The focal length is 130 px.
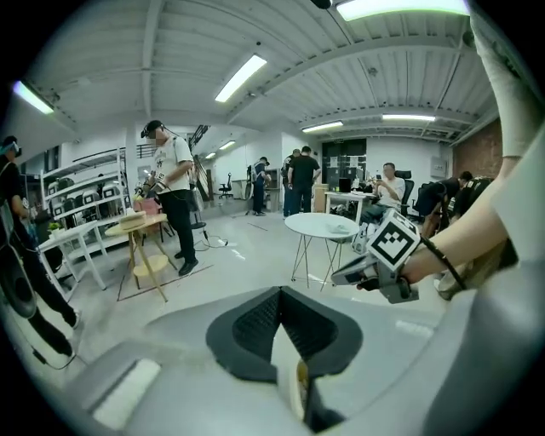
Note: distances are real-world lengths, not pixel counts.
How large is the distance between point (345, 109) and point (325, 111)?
0.499m

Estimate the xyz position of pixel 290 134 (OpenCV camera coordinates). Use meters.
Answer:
(0.484, -2.523, 3.343)

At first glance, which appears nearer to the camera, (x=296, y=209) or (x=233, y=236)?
(x=233, y=236)

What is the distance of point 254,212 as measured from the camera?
365.3 cm

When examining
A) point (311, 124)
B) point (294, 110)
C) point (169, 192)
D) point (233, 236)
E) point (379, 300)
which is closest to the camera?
point (379, 300)

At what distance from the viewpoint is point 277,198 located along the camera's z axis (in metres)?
3.665

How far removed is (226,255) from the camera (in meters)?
1.656

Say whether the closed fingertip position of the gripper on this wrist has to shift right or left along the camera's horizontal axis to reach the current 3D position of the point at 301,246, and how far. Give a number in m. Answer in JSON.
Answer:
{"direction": "right", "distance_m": 0.393}

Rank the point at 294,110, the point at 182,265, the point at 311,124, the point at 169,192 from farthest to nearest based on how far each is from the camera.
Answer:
the point at 311,124, the point at 294,110, the point at 182,265, the point at 169,192

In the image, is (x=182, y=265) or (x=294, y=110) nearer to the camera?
(x=182, y=265)

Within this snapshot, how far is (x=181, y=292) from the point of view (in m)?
0.986

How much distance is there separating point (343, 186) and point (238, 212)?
3043 mm

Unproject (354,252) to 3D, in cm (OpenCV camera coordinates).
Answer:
(110.1, 44.7, 156.8)

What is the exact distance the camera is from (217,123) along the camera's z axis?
2.737m

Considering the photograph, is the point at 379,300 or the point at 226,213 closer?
the point at 379,300

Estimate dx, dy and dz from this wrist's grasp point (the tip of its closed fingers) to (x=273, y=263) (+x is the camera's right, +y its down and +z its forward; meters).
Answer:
(-0.014, 0.463, 1.363)

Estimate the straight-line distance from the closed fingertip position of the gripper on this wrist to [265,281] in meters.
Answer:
1.223

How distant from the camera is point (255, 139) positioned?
3780mm

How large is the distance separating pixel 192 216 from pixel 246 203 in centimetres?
167.7

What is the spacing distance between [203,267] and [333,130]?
481.2cm

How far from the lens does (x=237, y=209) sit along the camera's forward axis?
386.5cm

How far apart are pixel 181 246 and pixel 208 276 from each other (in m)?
0.483

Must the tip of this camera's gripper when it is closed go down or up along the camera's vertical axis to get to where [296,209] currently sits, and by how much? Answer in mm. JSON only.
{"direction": "up", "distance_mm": 281}

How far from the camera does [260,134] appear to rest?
3.620m

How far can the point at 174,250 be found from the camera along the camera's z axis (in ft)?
5.598

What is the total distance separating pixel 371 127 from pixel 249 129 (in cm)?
350.6

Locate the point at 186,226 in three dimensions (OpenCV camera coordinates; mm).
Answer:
(-980, 68, 1266)
